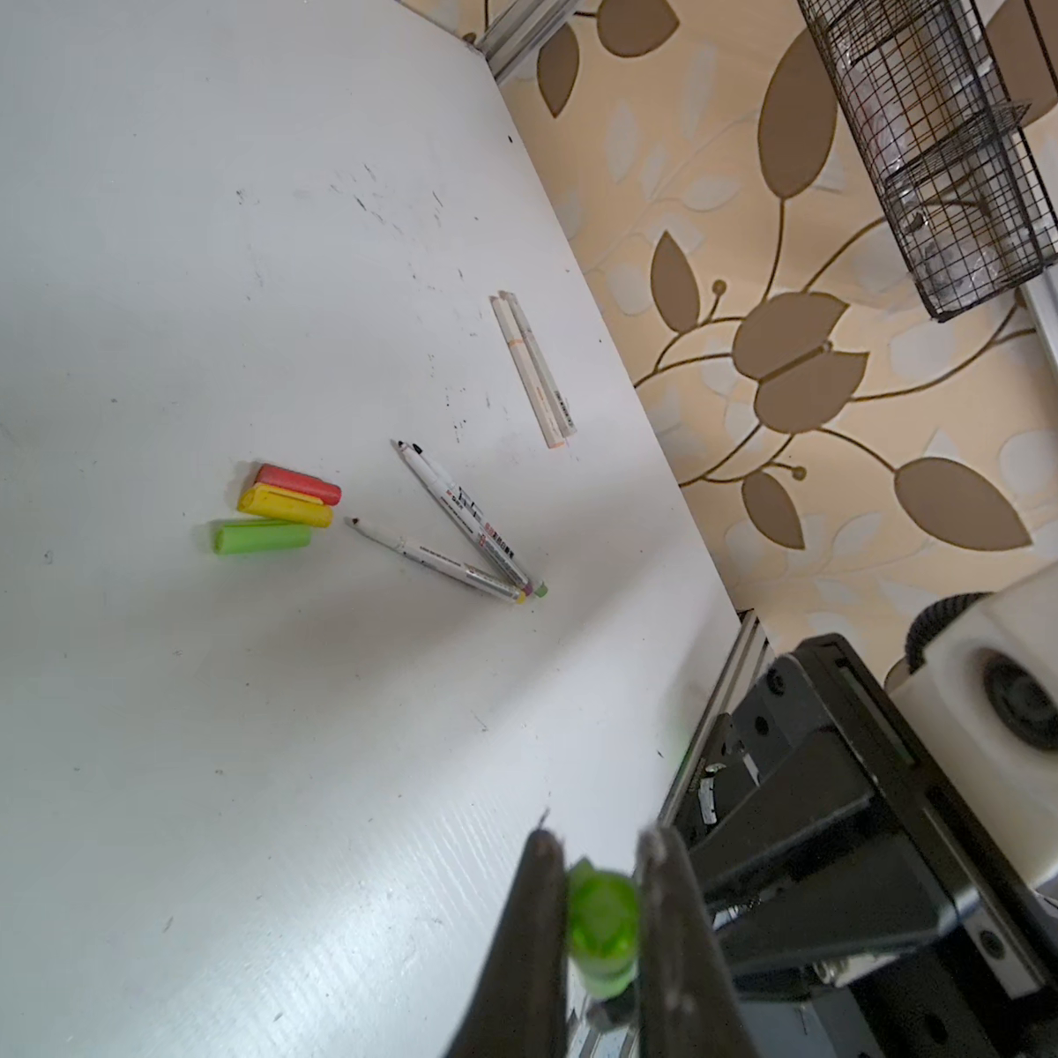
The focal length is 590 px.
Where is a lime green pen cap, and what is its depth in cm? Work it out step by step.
Location: (602, 921)
Edge pixels: (603, 868), (603, 1004)
Span in the image = 1004 − 868 = 136 px
Actual span ≈ 1.8 cm
Distance = focal length × actual span ÷ span in the image = 590 × 1.8 ÷ 136 = 7.8 cm
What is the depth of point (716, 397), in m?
0.748
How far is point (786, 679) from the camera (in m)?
0.176
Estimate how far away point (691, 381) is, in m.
0.756
